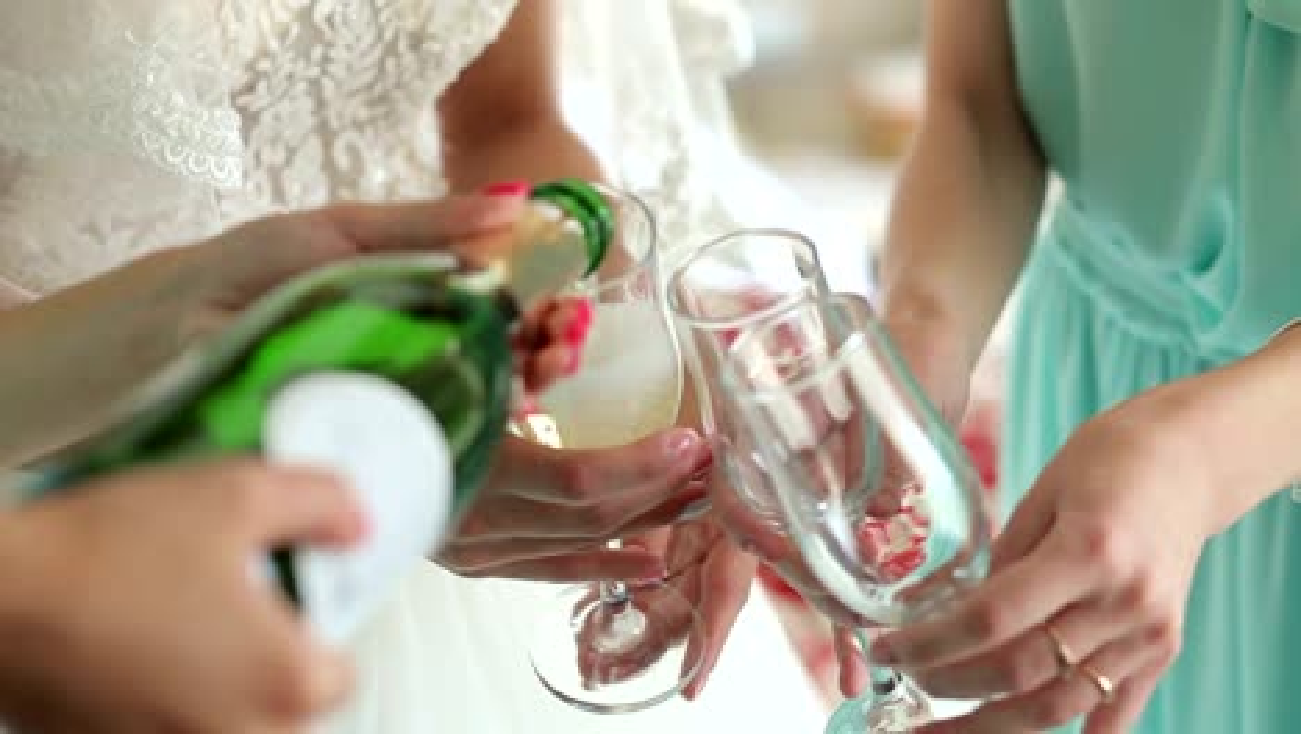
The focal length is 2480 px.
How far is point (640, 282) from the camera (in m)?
0.981
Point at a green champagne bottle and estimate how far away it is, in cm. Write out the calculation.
Position in the image: (359, 393)
Endpoints: (31, 493), (610, 237)
Apparent span = sqrt((610 - 31)^2 + (493 - 237)^2) = 633 px
Actual span: about 19.4 cm
Distance from the camera = focal length * actual span / apparent span = 2480 * 19.4 / 633 = 76.0 cm
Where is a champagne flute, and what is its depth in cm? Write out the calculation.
Position in the image: (607, 415)
Endpoints: (612, 710), (624, 193)
Apparent span = sqrt((624 - 612)^2 + (710 - 193)^2) = 517 px
Actual span: about 21.0 cm
Distance from the camera = focal length * actual span / apparent span = 2480 * 21.0 / 517 = 100.7 cm
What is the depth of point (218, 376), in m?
0.750
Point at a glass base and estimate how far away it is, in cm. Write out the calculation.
Position in the image: (618, 649)
Endpoints: (529, 651), (701, 643)
Apparent span = sqrt((701 - 529)^2 + (651 - 643)^2) = 172 px
Actual span: about 7.7 cm
Distance from the camera = focal length * actual span / apparent span = 2480 * 7.7 / 172 = 111.0 cm
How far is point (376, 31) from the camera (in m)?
1.215
